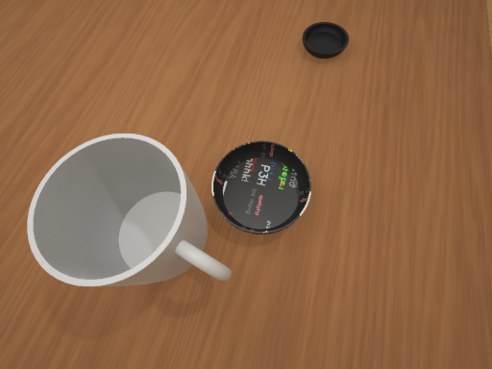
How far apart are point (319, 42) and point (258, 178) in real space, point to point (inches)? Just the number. 8.3
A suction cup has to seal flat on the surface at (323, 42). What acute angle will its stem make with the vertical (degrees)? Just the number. 0
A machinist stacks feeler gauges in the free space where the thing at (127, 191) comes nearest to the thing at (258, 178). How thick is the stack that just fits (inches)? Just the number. 0.5
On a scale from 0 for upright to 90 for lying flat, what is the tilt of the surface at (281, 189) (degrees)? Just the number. 90
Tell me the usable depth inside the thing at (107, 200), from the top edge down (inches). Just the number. 3.7
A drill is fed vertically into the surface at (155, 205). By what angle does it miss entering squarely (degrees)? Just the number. 0
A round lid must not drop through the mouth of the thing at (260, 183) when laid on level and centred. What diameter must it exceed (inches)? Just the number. 3.6
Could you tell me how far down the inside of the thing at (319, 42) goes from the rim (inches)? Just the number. 0.4
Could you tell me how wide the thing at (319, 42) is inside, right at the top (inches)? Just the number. 2.0
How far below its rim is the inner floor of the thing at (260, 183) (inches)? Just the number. 0.8
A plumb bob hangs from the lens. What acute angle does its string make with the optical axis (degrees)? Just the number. 22
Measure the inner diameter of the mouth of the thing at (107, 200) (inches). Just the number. 3.6
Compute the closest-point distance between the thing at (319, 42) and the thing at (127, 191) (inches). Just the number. 9.2
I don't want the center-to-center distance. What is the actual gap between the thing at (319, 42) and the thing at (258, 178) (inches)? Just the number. 5.8
